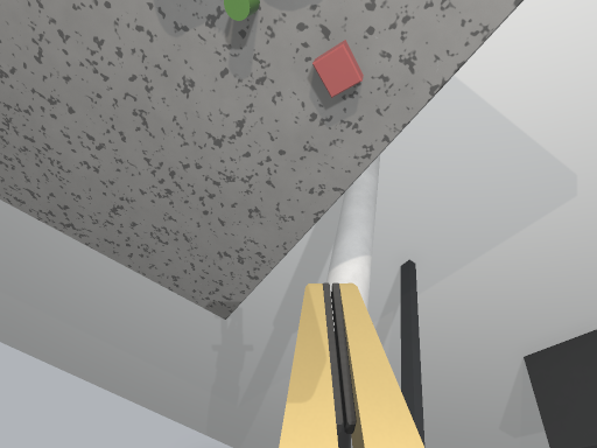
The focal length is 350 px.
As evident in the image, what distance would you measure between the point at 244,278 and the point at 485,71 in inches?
40.89

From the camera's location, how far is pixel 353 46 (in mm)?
344

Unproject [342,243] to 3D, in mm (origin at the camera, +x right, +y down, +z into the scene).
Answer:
(96, 42, 779)

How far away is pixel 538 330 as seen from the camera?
5.935 ft

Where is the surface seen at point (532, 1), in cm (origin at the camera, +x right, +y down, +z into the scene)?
(65.7, -62.4, 99.2)

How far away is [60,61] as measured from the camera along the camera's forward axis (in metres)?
0.422

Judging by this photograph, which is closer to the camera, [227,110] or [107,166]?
[227,110]

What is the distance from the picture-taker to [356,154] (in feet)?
1.365

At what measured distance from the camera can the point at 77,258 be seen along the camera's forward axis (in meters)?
2.296

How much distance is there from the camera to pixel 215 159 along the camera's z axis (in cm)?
46.4

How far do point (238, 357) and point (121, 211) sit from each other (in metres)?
2.353

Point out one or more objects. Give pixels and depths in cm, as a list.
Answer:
- block (338, 69): 34.1 cm
- cap (240, 8): 31.7 cm

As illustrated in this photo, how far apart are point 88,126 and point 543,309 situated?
199.8 centimetres

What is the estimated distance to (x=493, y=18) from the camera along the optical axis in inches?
12.06

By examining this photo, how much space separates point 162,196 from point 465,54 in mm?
426

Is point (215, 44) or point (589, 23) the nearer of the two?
point (215, 44)

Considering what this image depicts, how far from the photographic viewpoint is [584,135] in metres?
1.182
